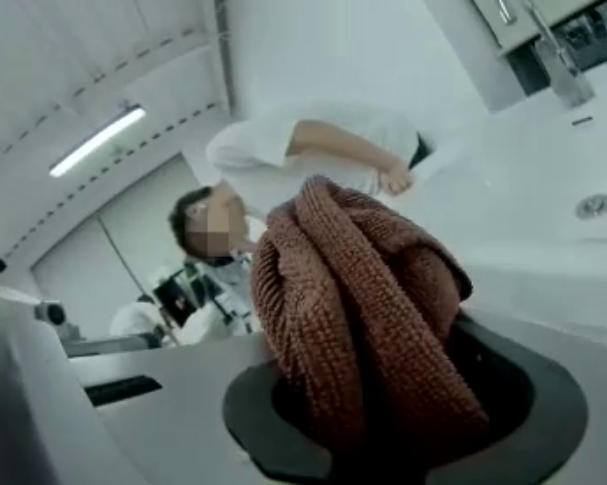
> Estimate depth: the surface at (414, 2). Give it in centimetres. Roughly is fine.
47 cm or so.
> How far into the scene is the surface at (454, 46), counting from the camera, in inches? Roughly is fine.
19 in from the camera.
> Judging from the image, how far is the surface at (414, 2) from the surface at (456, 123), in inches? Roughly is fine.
Around 15 in.
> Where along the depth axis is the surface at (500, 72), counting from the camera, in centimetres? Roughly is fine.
About 50 cm.
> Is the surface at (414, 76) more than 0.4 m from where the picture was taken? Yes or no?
Yes
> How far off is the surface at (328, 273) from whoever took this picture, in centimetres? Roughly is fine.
Its depth is about 8 cm.
